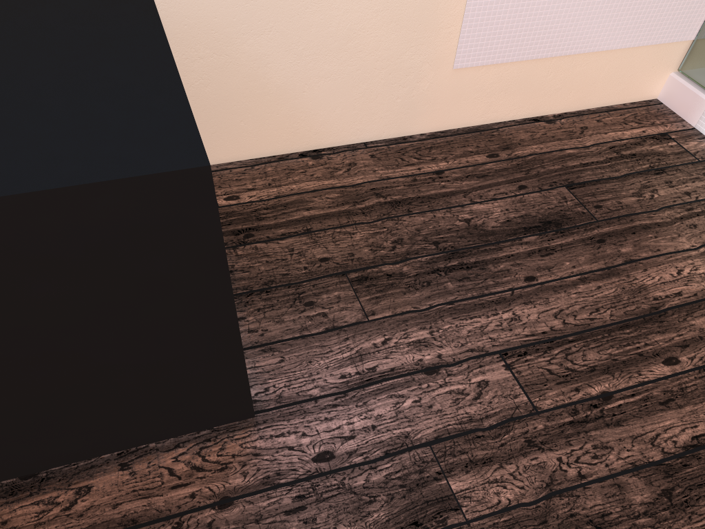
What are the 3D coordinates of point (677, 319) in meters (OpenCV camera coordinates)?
(0.95, 0.09, 1.78)

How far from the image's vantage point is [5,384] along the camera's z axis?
1095mm

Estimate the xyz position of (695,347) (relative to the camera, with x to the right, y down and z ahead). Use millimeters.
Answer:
(966, 165, 1718)

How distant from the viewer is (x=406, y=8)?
6.50 feet

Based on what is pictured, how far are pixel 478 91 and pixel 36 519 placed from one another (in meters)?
1.99

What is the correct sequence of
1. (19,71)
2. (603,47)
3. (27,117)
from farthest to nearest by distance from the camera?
(603,47) → (19,71) → (27,117)

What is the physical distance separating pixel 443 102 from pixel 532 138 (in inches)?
15.5

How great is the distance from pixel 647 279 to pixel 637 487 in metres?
0.72

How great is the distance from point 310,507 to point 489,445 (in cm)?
46

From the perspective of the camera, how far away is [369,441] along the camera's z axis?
4.86 ft

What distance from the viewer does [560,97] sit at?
2.49 m

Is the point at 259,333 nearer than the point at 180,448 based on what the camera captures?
No

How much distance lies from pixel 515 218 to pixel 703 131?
3.47 feet

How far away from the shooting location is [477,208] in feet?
6.87

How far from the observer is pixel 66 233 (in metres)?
0.87

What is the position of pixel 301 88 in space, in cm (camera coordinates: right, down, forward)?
(-17, -68, 208)

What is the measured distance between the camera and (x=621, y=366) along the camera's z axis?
1661 mm

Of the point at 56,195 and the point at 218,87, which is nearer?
the point at 56,195

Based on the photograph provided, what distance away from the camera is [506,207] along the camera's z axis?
6.90 ft

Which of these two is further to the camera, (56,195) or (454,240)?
(454,240)

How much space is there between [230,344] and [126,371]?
203mm

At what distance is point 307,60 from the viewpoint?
2.01 m

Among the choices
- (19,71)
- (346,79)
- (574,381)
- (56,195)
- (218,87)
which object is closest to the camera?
(56,195)
